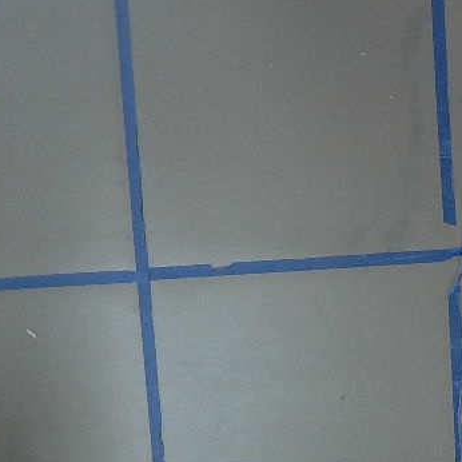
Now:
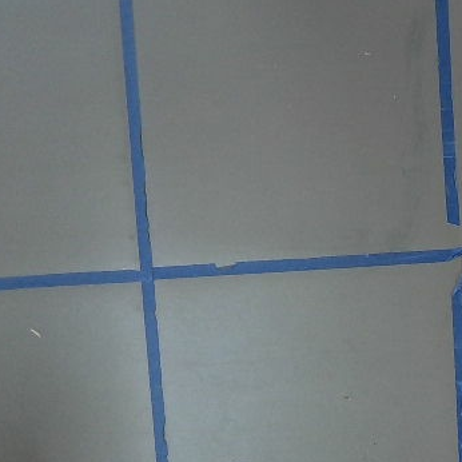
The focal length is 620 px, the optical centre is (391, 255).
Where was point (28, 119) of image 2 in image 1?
[24, 119]
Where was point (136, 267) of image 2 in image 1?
[132, 268]
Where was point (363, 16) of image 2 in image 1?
[359, 16]
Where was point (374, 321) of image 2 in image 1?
[371, 321]
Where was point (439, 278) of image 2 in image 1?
[436, 278]
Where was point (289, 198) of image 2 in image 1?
[285, 198]
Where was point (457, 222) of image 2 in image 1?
[453, 222]
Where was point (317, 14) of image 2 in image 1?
[313, 13]
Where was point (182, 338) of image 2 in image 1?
[178, 339]
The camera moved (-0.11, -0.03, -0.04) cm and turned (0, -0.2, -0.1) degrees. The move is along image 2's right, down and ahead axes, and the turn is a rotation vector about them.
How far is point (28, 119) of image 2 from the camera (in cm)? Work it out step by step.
Same point in image 1: (24, 119)
Lens distortion: small
With the camera's turn undone = (24, 119) rotated by (0, 0.2, 0.1) degrees = (27, 119)
Shift in x = 27 - 28 = -1 px, too small to triangulate
Depth ~ 48.0 cm
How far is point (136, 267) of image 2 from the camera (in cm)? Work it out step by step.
Same point in image 1: (132, 268)
Lens distortion: small
With the camera's turn undone = (132, 268) rotated by (0, 0.2, 0.1) degrees = (135, 268)
Shift in x = 135 - 136 = -1 px, too small to triangulate
Depth ~ 48.8 cm
